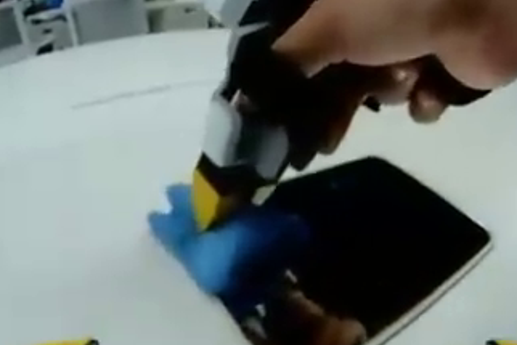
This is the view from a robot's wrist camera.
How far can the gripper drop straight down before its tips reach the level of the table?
6 centimetres
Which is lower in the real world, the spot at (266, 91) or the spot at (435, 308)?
the spot at (435, 308)
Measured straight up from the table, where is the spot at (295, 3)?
16 centimetres
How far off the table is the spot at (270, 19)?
15 centimetres
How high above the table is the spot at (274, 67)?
13 centimetres
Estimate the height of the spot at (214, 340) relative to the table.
0 centimetres
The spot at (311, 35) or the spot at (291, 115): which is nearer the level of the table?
the spot at (291, 115)
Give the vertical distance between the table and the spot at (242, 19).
15 centimetres
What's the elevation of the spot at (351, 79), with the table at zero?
12 centimetres
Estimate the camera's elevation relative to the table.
17 centimetres
